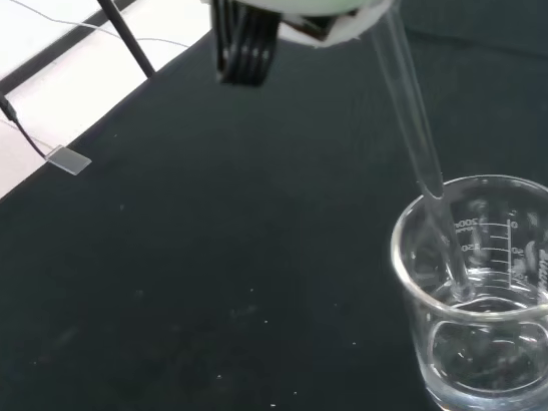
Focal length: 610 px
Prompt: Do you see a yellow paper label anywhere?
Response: Nope

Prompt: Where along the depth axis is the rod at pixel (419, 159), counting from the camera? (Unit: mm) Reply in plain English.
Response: 390 millimetres.

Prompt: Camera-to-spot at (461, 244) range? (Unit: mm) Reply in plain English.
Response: It's roughly 266 millimetres from the lens.

